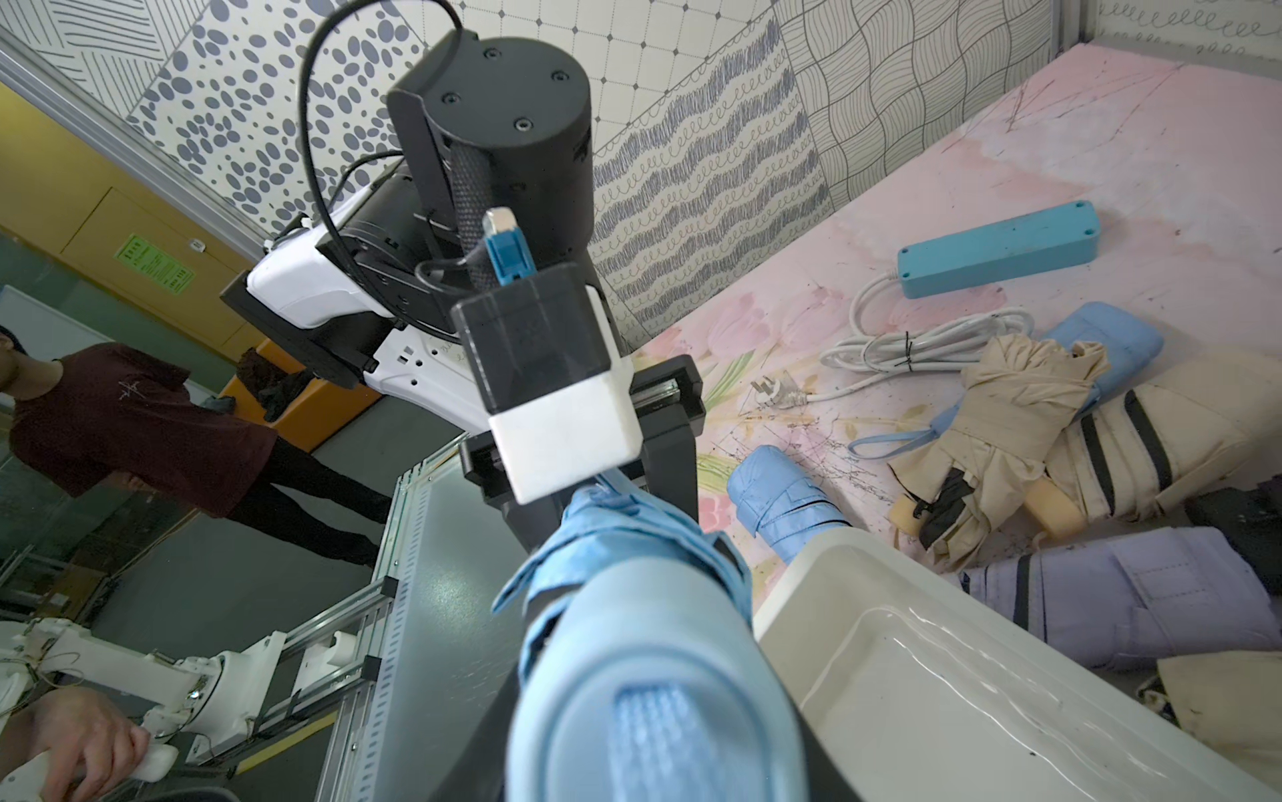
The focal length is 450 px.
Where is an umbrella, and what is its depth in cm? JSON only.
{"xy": [968, 477], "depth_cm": 32.7}
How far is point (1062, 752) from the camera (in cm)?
27.7
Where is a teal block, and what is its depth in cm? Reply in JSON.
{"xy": [1043, 240], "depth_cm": 42.7}
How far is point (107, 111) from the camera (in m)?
0.487
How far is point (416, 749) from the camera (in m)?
0.558
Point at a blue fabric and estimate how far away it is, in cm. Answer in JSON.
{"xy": [785, 508], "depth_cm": 42.4}
